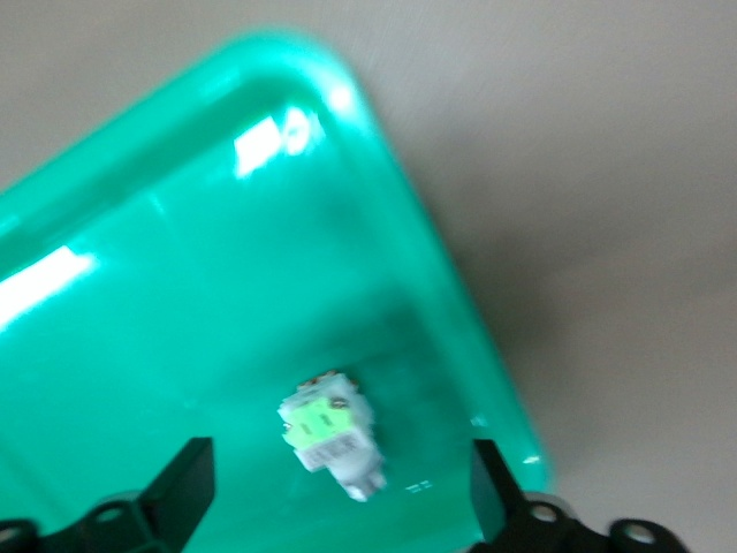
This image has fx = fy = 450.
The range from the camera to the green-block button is 21.6 centimeters.
